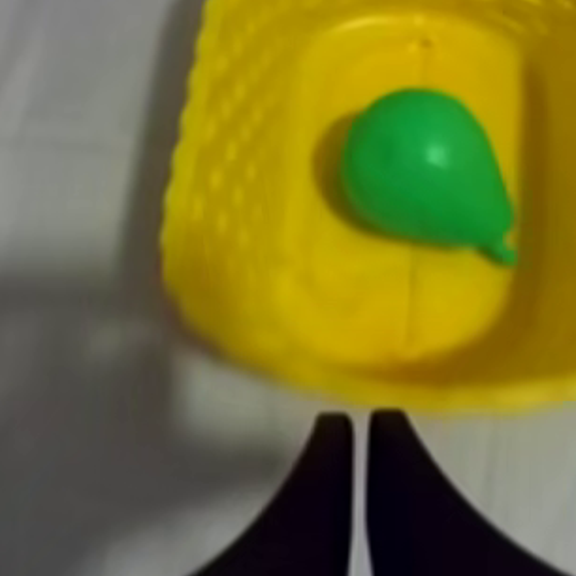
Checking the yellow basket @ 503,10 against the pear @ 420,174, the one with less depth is the pear.
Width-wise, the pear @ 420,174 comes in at 7.6 cm.
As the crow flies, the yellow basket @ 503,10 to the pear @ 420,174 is 12.2 cm.
